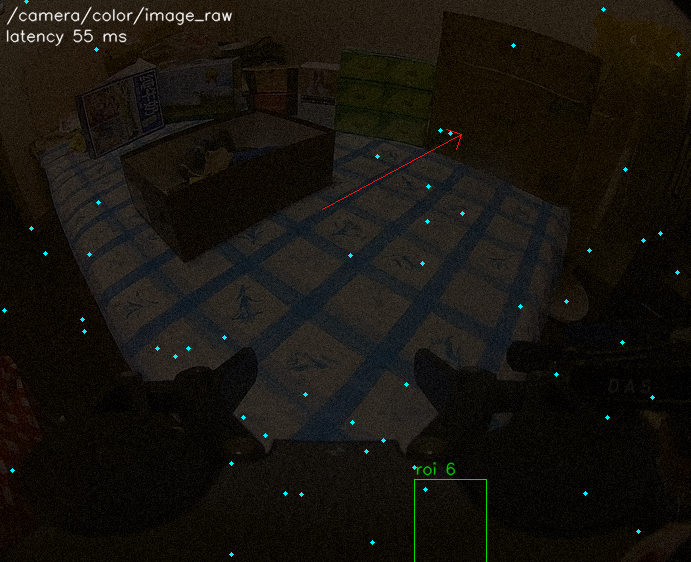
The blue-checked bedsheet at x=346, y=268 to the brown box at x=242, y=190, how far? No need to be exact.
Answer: 20 centimetres.
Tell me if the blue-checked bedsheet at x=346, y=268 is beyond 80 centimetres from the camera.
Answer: Nope.
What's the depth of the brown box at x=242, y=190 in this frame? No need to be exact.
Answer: 47 centimetres.
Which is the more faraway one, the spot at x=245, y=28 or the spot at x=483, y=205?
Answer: The spot at x=245, y=28.
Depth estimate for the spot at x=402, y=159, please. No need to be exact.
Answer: 76 centimetres.
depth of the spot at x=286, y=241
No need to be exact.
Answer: 50 centimetres.
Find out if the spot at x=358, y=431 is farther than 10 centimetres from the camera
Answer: Yep.
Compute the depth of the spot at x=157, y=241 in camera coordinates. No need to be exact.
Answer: 49 centimetres.
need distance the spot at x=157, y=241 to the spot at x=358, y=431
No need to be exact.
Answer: 43 centimetres.
